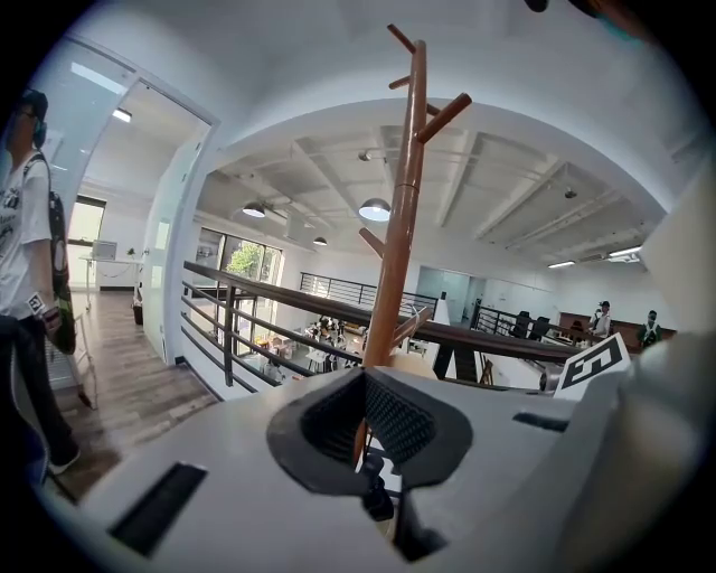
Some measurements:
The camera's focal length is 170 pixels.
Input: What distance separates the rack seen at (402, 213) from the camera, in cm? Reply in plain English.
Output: The rack seen at (402, 213) is at a depth of 19.0 cm.
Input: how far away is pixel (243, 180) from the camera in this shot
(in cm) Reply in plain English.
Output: Looking through the camera, pixel (243, 180) is about 363.8 cm away.
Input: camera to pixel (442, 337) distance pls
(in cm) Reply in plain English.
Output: From where the picture was taken, pixel (442, 337) is about 60.9 cm away.
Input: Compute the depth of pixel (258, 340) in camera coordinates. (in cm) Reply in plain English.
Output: The depth of pixel (258, 340) is 581.7 cm.
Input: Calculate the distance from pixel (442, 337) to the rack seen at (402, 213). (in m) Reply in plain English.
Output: The vector from pixel (442, 337) to the rack seen at (402, 213) has a length of 0.580 m.
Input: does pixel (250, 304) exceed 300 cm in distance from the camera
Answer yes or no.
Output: Yes.
